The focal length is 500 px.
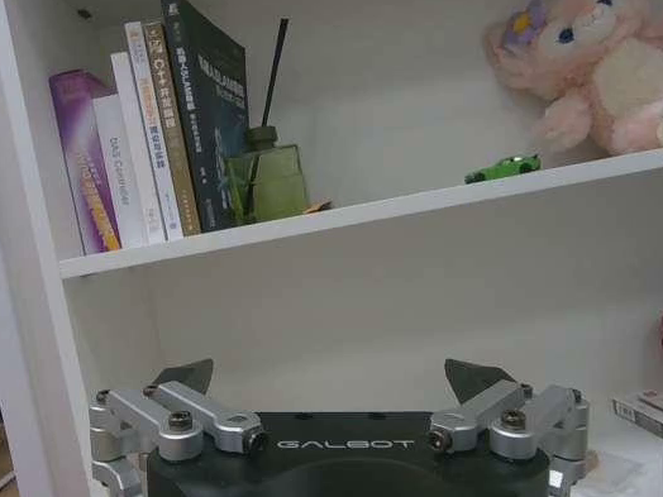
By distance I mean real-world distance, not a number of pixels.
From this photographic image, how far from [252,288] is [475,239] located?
1.087ft

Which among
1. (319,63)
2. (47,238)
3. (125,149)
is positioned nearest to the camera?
(47,238)

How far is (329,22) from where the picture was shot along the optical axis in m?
0.715

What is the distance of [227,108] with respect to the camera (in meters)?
0.634

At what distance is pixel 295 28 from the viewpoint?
2.341ft

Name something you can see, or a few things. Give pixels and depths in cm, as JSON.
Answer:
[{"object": "books", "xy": [152, 134], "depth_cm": 52.8}]

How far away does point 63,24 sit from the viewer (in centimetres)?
59.3

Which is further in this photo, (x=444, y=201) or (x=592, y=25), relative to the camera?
(x=592, y=25)

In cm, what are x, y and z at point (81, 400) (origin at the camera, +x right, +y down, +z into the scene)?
(-25.1, 15.3, 48.3)

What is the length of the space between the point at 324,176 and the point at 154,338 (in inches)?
13.42

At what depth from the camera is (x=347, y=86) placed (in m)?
0.720

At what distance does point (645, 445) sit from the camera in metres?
0.614

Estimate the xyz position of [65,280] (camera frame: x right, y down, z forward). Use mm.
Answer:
(-270, 32, 488)

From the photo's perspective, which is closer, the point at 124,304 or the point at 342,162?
the point at 124,304

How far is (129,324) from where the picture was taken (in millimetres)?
626

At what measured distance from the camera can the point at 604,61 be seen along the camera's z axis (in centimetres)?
63.3

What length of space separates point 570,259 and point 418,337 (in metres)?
0.246
